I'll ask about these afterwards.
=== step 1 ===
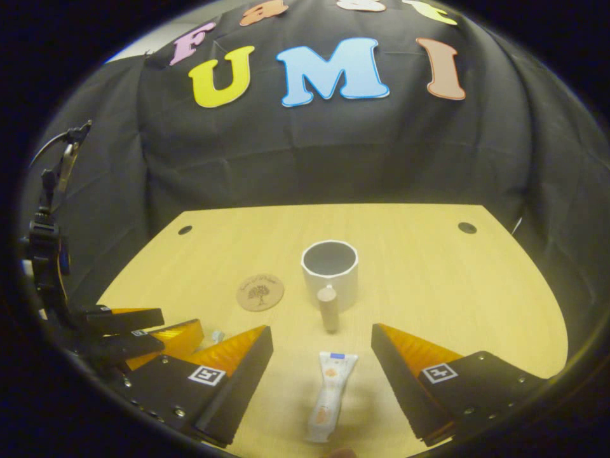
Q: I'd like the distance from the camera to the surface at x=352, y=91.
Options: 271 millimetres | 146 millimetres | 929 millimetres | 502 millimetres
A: 502 millimetres
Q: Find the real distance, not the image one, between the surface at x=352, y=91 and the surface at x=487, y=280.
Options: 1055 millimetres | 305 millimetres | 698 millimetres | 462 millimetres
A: 698 millimetres
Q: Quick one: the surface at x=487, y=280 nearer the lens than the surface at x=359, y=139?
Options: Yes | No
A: Yes
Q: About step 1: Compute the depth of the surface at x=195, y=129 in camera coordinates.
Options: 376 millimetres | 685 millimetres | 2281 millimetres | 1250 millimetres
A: 685 millimetres
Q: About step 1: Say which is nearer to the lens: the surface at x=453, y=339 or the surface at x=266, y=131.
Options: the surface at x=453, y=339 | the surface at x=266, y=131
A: the surface at x=453, y=339
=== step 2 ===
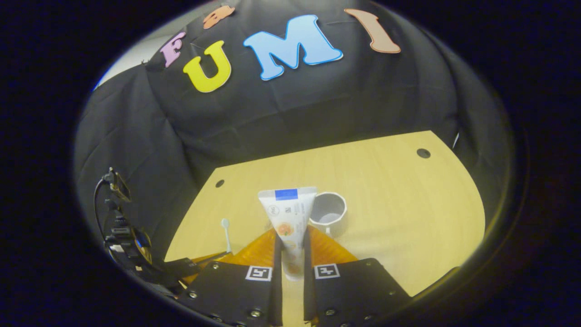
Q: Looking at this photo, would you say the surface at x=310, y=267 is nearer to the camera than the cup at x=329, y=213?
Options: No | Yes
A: Yes
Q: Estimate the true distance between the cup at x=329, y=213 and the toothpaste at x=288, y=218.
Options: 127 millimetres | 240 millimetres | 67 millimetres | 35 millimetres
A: 240 millimetres
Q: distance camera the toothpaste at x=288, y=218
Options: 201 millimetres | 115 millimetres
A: 115 millimetres
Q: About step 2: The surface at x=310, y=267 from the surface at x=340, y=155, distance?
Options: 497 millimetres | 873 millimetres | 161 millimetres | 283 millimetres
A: 497 millimetres
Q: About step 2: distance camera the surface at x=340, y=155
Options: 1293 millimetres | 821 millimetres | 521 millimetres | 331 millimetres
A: 521 millimetres
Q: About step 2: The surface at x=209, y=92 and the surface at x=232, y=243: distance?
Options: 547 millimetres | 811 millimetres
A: 811 millimetres
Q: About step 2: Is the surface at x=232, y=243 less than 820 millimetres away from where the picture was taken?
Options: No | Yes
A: Yes
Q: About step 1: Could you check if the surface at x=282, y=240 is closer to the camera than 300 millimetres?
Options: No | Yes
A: No
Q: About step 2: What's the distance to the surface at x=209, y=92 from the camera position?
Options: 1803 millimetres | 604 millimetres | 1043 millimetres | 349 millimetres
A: 604 millimetres
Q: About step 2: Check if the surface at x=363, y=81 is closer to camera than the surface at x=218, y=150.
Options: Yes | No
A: Yes
